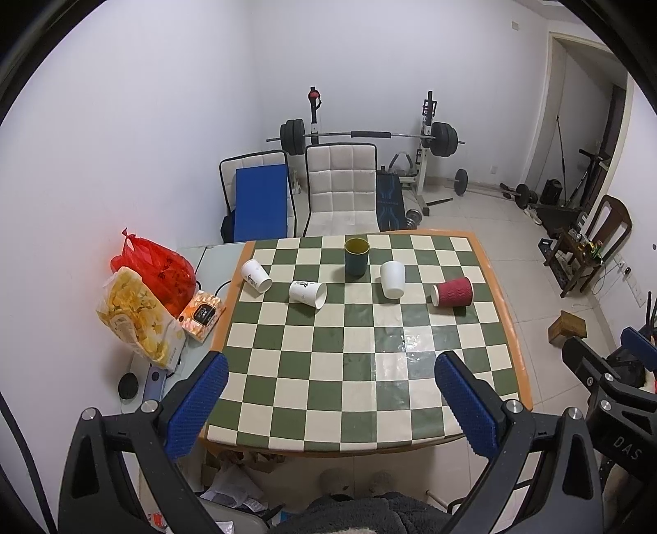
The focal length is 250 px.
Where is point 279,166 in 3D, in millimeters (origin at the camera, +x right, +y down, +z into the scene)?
(-272, -611, 1258)

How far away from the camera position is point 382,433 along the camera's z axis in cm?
46.8

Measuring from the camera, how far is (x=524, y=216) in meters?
2.17

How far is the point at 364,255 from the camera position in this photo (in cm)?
69.3

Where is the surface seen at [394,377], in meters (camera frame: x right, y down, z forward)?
(0.155, 0.235, 0.554)

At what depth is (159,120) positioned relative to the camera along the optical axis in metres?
0.66

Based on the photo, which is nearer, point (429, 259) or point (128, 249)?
point (128, 249)

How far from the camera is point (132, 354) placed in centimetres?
59.2

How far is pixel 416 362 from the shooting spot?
1.878 feet

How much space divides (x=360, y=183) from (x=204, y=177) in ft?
2.83

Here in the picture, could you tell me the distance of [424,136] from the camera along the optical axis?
178.7 cm

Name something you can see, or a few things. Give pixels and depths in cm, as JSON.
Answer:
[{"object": "yellow snack bag", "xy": [138, 316], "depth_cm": 45.9}, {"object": "orange box", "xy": [202, 315], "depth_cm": 63.2}, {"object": "dark green cup", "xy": [356, 256], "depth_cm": 68.6}, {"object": "red bag", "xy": [154, 267], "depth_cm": 60.7}, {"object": "red ribbed cup", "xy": [453, 292], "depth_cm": 62.5}, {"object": "white cup", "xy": [392, 279], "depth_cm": 66.9}]

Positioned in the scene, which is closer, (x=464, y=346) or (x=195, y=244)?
(x=464, y=346)

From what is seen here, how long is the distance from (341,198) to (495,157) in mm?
2168

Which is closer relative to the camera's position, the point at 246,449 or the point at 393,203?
the point at 246,449

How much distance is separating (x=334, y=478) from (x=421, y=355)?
78.9 centimetres

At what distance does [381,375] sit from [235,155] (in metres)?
1.56

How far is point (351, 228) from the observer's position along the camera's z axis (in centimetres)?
138.8
